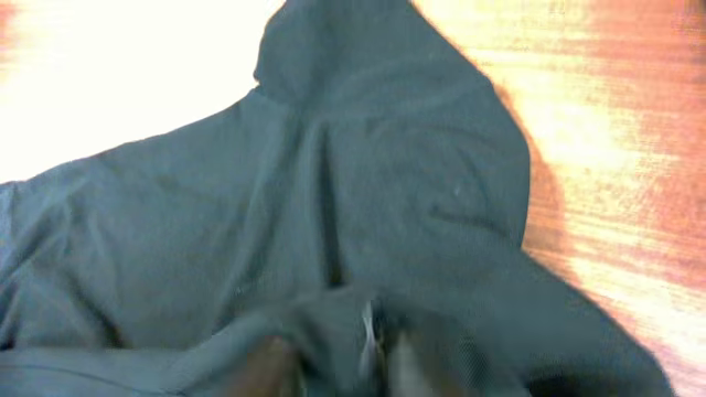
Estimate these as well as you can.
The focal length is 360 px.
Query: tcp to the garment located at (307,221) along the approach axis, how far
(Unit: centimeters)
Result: 15.7cm.
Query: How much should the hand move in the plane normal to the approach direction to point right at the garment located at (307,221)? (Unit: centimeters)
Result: Left 3.2cm; down 5.2cm.
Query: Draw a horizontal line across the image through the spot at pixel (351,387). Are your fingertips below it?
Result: No.
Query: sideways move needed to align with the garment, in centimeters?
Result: Left 3.2cm.
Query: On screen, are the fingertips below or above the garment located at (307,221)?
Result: Below.
